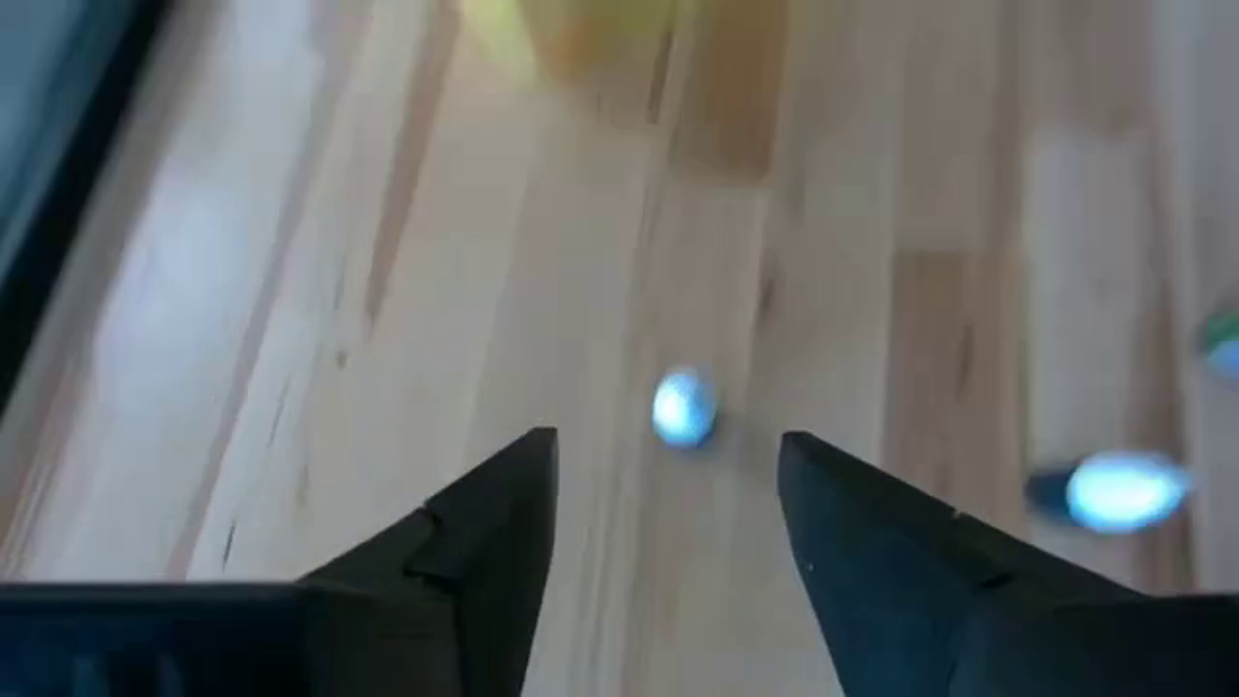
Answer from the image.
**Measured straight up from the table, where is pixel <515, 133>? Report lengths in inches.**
0

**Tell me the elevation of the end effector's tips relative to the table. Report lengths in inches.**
4

